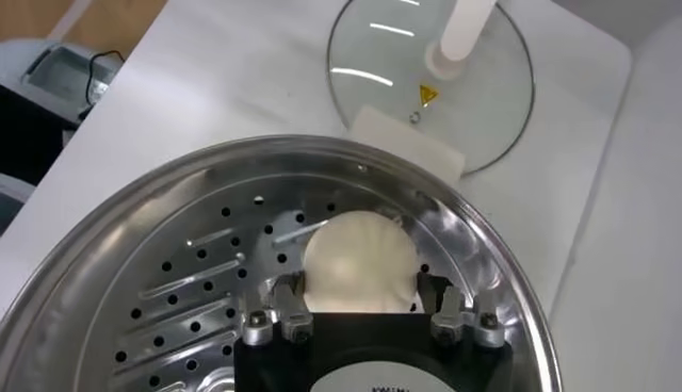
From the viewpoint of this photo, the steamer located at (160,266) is 0.24 m away.
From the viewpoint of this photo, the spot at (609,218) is 0.43 m away.
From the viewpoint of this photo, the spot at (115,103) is 0.40 m away.
